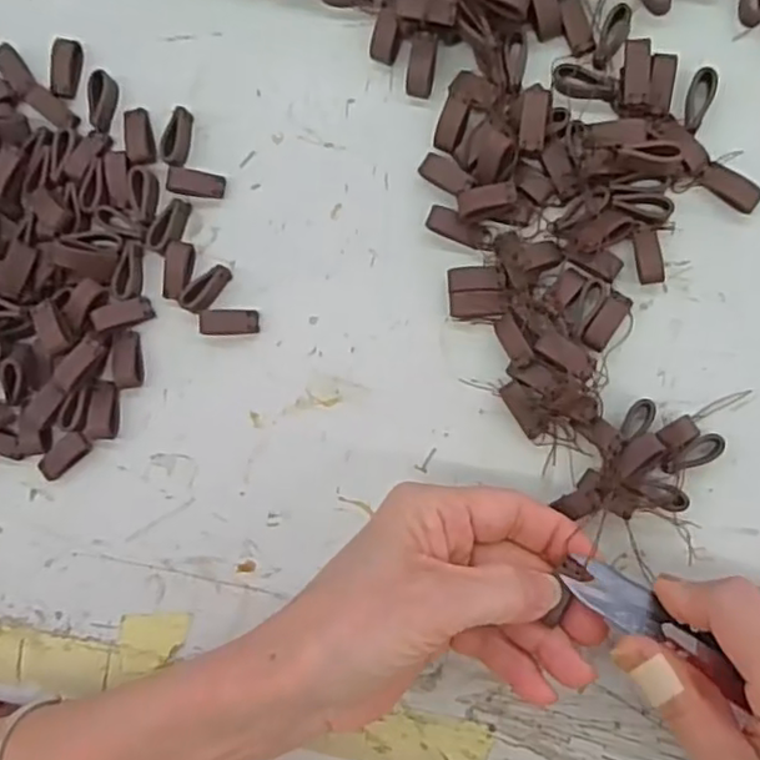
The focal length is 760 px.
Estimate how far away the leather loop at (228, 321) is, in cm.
31.3
